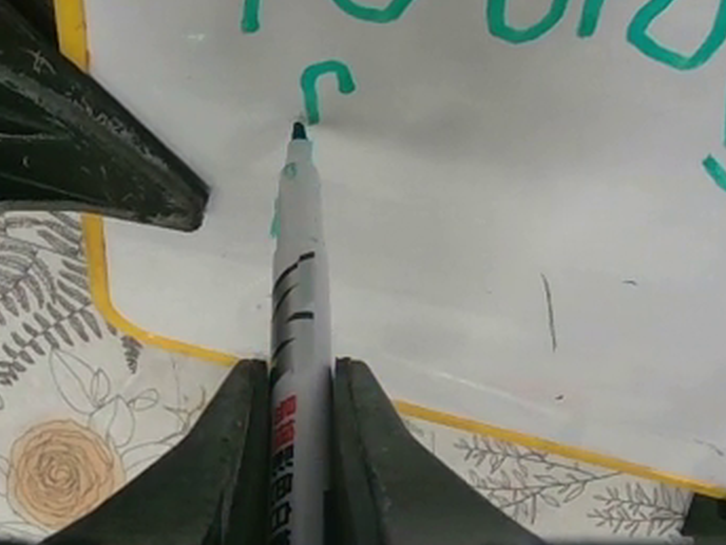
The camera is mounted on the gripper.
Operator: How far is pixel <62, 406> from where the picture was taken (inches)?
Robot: 12.0 in.
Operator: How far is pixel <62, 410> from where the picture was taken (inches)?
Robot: 12.0 in.
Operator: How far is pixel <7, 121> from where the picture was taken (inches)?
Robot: 7.5 in.
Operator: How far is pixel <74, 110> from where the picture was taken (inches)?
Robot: 7.2 in.
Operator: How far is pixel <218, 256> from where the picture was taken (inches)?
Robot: 9.2 in.
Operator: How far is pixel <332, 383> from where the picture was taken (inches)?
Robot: 5.6 in.
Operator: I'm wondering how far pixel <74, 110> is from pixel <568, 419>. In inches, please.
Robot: 6.4 in.
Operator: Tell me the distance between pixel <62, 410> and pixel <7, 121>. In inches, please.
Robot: 5.6 in.
